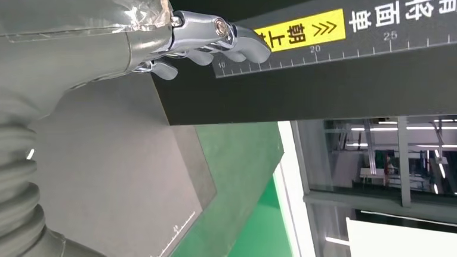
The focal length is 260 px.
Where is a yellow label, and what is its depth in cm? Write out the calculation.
Pixel: (318, 28)
Edges: (299, 19), (304, 46)
Apparent span = √((304 - 299)² + (46 - 19)²) = 27 px
Real span ≈ 2.1 cm
Depth = focal length · real span / apparent span = 260 · 2.1 / 27 = 20.2 cm
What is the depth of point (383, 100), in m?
0.193
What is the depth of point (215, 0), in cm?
23.0
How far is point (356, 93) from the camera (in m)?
0.200
